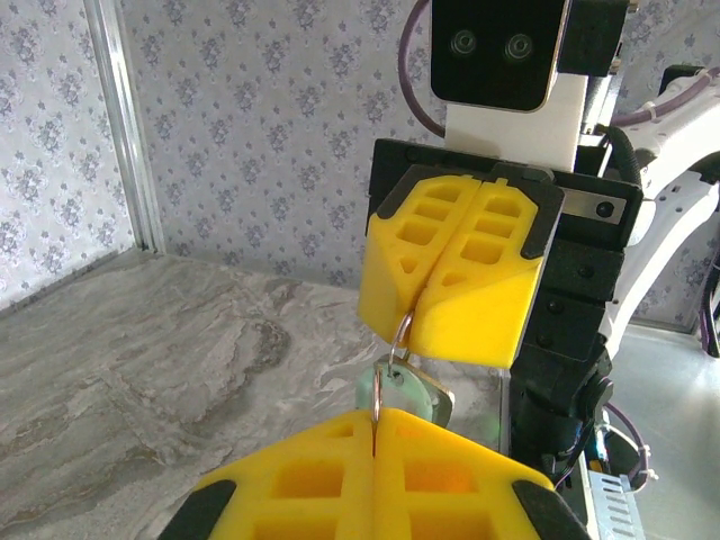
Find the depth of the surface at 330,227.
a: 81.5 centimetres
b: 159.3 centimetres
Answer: a
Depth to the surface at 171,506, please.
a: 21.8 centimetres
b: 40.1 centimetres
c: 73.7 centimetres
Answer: b
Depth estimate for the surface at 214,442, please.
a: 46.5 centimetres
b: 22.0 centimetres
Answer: a
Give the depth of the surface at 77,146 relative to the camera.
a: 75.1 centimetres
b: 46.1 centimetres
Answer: a
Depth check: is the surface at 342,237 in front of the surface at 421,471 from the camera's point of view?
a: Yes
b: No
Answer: b
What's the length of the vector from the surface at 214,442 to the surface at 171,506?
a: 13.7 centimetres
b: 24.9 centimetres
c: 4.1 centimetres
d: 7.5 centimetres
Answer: d
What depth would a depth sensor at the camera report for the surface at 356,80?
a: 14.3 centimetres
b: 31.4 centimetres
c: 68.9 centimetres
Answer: c
